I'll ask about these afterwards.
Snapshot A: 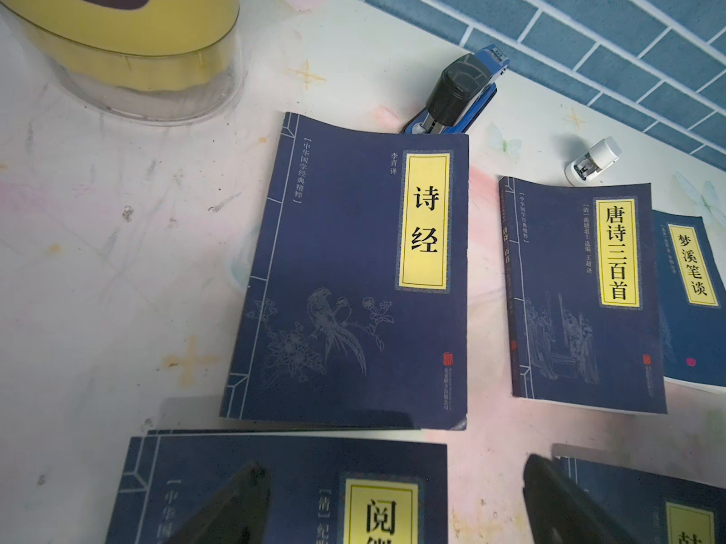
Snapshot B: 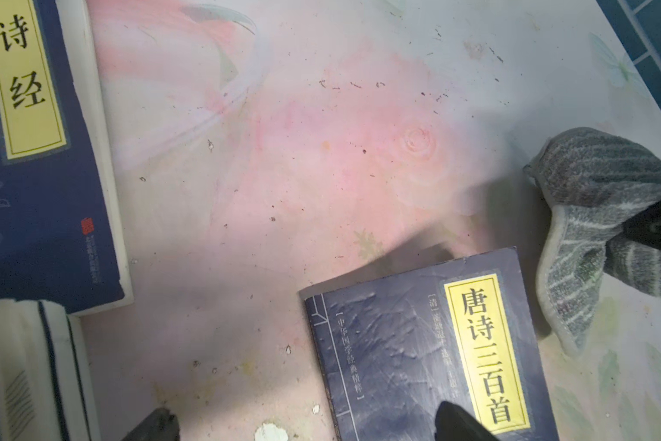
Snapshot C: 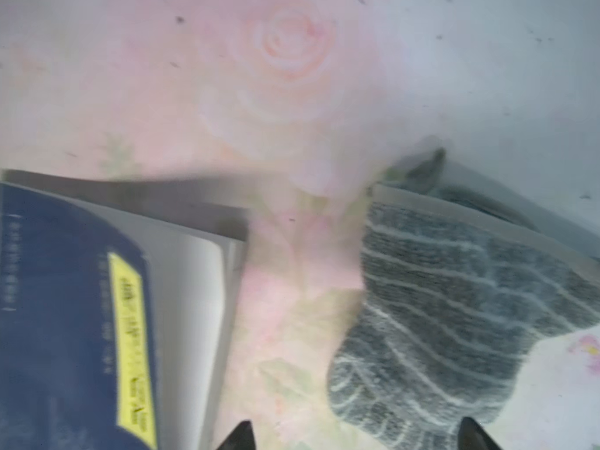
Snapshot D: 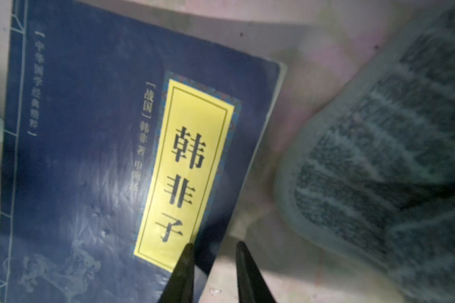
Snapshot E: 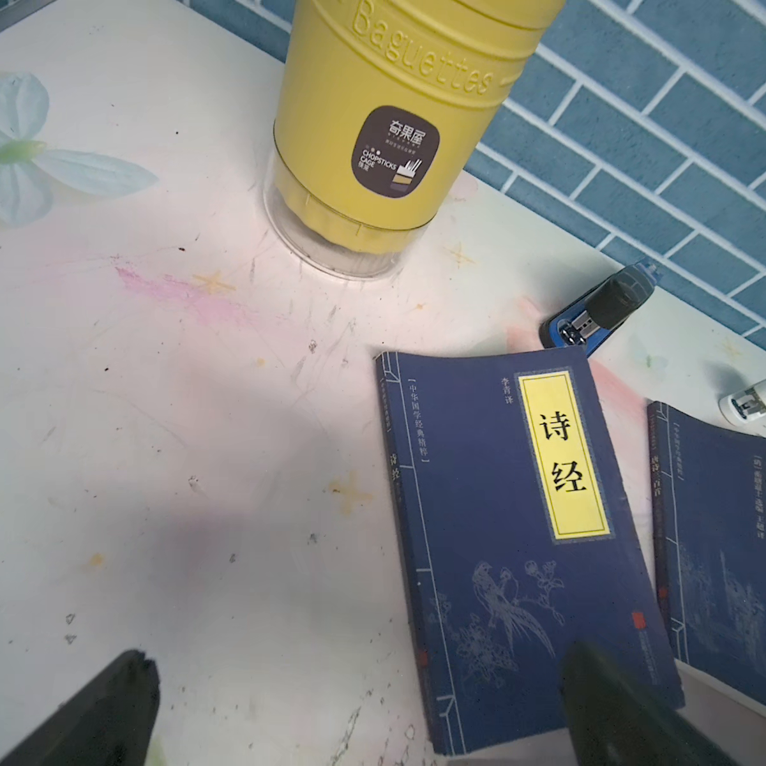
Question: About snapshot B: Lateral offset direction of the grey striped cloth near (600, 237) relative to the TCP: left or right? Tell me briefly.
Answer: Right, judging by the image.

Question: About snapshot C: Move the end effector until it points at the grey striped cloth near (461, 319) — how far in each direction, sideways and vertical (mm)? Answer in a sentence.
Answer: It needs 49 millimetres to the right and 11 millimetres up.

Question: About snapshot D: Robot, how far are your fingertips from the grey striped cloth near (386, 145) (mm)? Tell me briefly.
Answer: 90 millimetres away.

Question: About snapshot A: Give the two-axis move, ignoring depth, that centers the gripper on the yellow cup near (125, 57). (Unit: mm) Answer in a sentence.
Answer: Move 126 millimetres to the left and 115 millimetres up to align with the yellow cup near (125, 57).

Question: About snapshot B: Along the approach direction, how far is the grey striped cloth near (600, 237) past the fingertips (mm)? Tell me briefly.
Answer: Roughly 116 millimetres.

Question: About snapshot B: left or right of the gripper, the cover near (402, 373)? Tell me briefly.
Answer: Hmm, right.

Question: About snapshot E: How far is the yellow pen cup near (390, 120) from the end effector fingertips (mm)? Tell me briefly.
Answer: 201 millimetres in a straight line.

